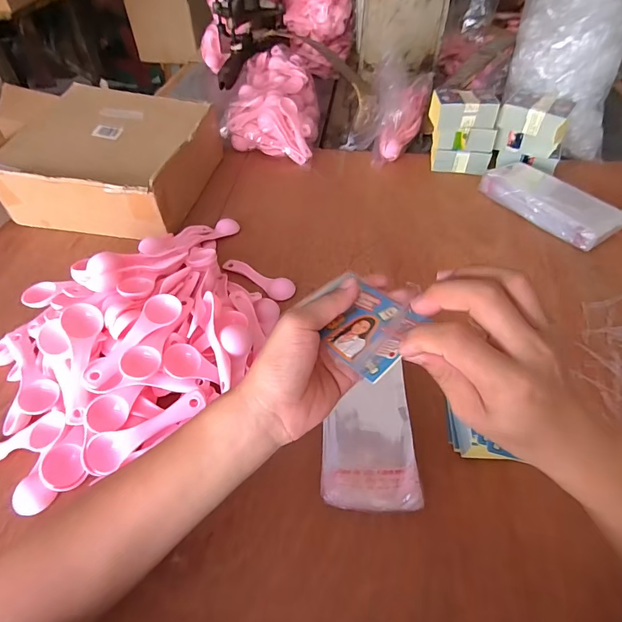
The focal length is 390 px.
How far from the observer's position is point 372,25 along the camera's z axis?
2.901 ft

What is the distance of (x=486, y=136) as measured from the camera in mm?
679

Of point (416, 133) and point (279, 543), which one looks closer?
point (279, 543)

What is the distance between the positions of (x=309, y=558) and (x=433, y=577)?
102 mm

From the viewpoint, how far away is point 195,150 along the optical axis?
640mm

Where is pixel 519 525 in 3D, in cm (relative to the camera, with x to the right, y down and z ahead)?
(18.4, 19.0, 34.8)

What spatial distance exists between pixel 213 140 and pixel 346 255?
1.161 feet

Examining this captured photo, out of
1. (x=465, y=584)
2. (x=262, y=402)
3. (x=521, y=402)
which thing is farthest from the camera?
(x=465, y=584)

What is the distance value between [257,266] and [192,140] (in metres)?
0.24

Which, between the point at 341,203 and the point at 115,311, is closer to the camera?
the point at 115,311

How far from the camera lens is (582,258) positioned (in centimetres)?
58.1

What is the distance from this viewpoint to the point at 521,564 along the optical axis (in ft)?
1.08

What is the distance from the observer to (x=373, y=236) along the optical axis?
0.61 m

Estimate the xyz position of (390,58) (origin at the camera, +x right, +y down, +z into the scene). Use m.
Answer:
(0.155, -0.493, 0.767)

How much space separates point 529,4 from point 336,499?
2.658 feet

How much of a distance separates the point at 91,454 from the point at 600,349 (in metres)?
0.56

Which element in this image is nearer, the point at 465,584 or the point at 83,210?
the point at 465,584

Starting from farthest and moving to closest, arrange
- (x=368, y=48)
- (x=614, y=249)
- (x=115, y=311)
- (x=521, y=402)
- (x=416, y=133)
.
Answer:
(x=368, y=48)
(x=416, y=133)
(x=614, y=249)
(x=115, y=311)
(x=521, y=402)

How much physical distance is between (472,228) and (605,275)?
192mm

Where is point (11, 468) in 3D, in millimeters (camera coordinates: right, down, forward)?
(-290, 153, 381)

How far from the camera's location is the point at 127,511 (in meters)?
0.25

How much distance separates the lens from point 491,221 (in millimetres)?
624

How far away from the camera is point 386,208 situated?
0.65 metres
